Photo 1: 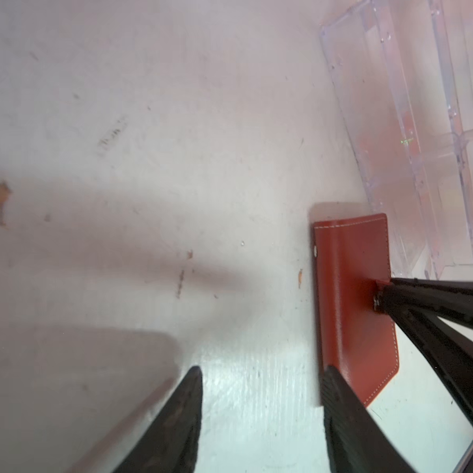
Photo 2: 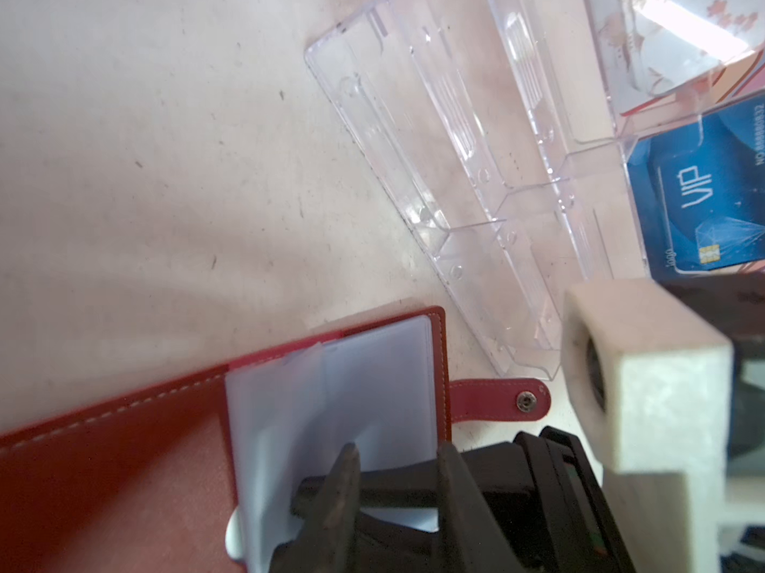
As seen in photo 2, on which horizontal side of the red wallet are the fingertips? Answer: right
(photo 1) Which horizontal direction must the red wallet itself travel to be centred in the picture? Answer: left
